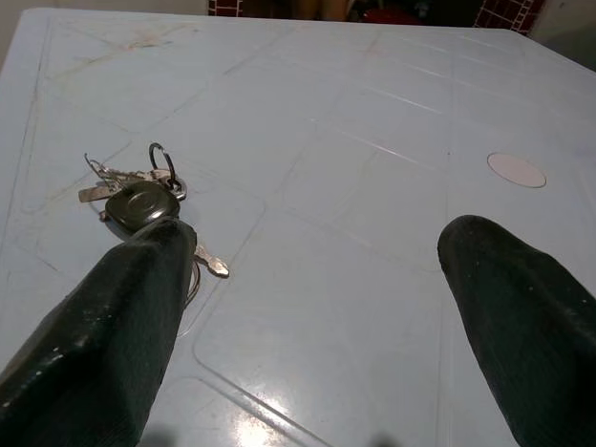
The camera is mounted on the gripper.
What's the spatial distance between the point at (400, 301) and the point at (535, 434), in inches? It's about 4.9 inches.
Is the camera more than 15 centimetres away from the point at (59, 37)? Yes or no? yes
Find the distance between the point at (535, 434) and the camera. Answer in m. Roughly 0.068 metres.
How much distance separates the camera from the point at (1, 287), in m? Depth: 0.165 metres.
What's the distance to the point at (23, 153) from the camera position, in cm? 22.9 centimetres or so.
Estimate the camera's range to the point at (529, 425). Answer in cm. I'd estimate 7.0 centimetres.
